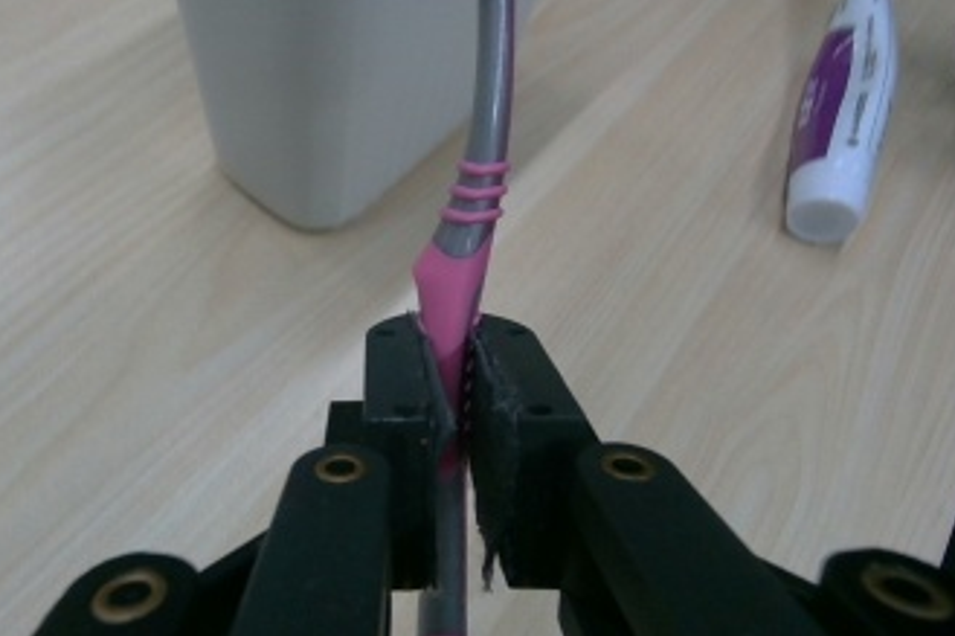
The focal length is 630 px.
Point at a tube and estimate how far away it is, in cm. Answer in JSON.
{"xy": [849, 85], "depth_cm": 28.9}
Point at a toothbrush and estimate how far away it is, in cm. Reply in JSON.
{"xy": [448, 271], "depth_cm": 9.7}
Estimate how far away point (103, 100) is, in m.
0.274
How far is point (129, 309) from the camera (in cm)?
22.8
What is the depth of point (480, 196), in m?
0.094
